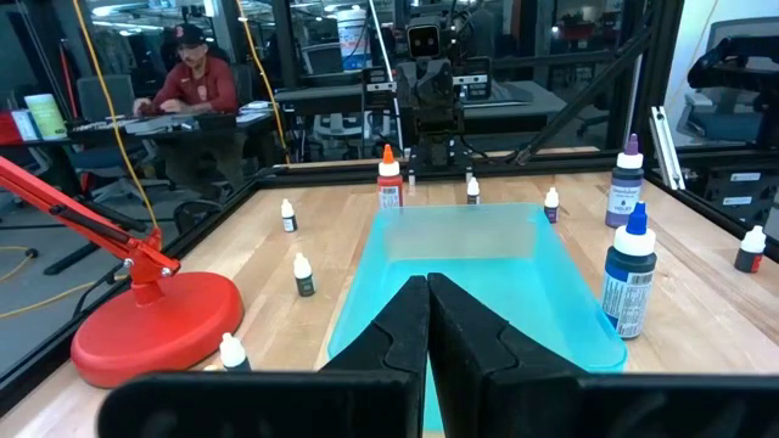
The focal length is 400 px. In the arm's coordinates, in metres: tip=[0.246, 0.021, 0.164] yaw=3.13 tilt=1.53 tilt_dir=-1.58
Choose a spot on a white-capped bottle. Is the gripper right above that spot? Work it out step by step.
White-capped bottle: at (304, 275)
Where the gripper would land: below the picture
Gap right in the picture ≈ -0.116 m
Gap up in the picture ≈ 0.277 m
Picture right, in the arm's axes = (cos(yaw), sin(yaw)) = (cos(3.13), sin(3.13)) = (-1.000, 0.012)
Picture up, in the arm's axes = (-sin(yaw), cos(yaw)) = (-0.012, -1.000)
Move = gap right × picture right + gap up × picture up = -0.116 × (-1.000, 0.012) + 0.277 × (-0.012, -1.000) = (0.113, -0.278) m
New position = tip + move = (0.246, 0.021) + (0.113, -0.278) = (0.359, -0.257) m
Distance to move = √(0.113² + (-0.278)²) = 0.300 m
Lined up (within 0.02 m)? 0.300 ≥ 0.02, so no
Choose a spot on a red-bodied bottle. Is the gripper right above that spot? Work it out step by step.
Red-bodied bottle: at (391, 180)
Where the gripper would land: below the picture
Gap right in the picture ≈ -0.021 m
Gap up in the picture ≈ 0.423 m
Picture right, in the arm's axes = (cos(yaw), sin(yaw)) = (cos(3.13), sin(3.13)) = (-1.000, 0.012)
Picture up, in the arm's axes = (-sin(yaw), cos(yaw)) = (-0.012, -1.000)
Move = gap right × picture right + gap up × picture up = -0.021 × (-1.000, 0.012) + 0.423 × (-0.012, -1.000) = (0.016, -0.423) m
New position = tip + move = (0.246, 0.021) + (0.016, -0.423) = (0.262, -0.402) m
Distance to move = √(0.016² + (-0.423)²) = 0.423 m
Lined up (within 0.02 m)? 0.423 ≥ 0.02, so no
